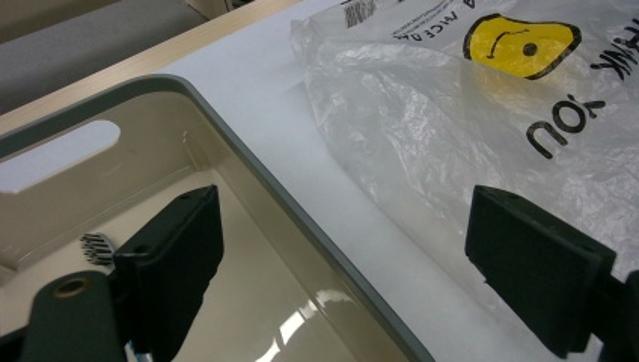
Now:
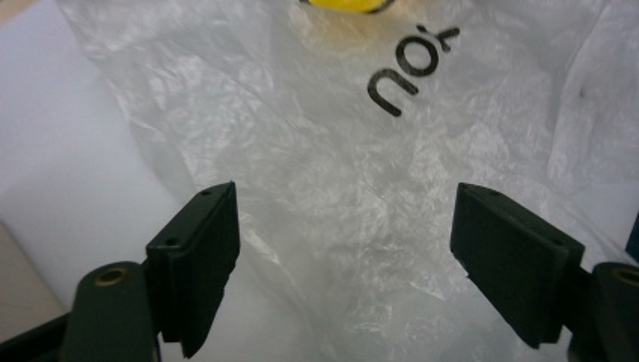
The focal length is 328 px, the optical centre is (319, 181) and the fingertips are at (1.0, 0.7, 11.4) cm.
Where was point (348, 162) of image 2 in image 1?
[511, 183]
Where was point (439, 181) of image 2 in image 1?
[586, 212]
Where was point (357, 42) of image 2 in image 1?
[522, 98]
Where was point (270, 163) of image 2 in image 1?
[443, 175]
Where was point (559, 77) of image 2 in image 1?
out of view
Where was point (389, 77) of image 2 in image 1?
[545, 128]
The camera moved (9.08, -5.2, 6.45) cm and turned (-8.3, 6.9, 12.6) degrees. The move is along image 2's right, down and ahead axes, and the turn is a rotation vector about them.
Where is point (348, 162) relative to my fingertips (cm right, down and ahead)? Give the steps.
Match in image 1: (511, 183)
Lens distortion: small
With the camera's turn undone = (511, 183) rotated by (8.3, -6.9, -12.6) degrees = (455, 101)
Shift in x = 455 - 348 = 107 px
Pixels from centre = 455 - 319 = 136 px
Depth = (focal length * move right - pixels from centre * move ahead) / shift = (328 * 9.08 - 136 * 6.45) / 107 = (2978.24 - 877.2) / 107 = 2101.04 / 107 = 19.6 cm
Right of the camera = (x - centre x) * depth / focal length = (348 - 319) * 19.6 / 328 = 1.7 cm
Down from the camera = (y - centre y) * depth / focal length = (162 - 181) * 19.6 / 328 = -1.1 cm
From the fingertips = (right, down, depth) - fingertips = (1.7, -1.1, 19.6) - (1.0, 0.7, 11.4) = (0.7, -1.8, 8.2) cm
Between the fingers? no
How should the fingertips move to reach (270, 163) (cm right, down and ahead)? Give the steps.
Match in image 1: (443, 175)
Lens distortion: small
With the camera's turn undone = (443, 175) rotated by (8.3, -6.9, -12.6) degrees = (392, 106)
Shift in x = 392 - 270 = 122 px
Pixels from centre = 392 - 319 = 73 px
Depth = (focal length * move right - pixels from centre * move ahead) / shift = (328 * 9.08 - 73 * 6.45) / 122 = (2978.24 - 470.85) / 122 = 2507.39 / 122 = 20.6 cm
Right of the camera = (x - centre x) * depth / focal length = (270 - 319) * 20.6 / 328 = -3.1 cm
Down from the camera = (y - centre y) * depth / focal length = (163 - 181) * 20.6 / 328 = -1.1 cm
From the fingertips = (right, down, depth) - fingertips = (-3.1, -1.1, 20.6) - (1.0, 0.7, 11.4) = (-4.1, -1.8, 9.2) cm
Between the fingers? no
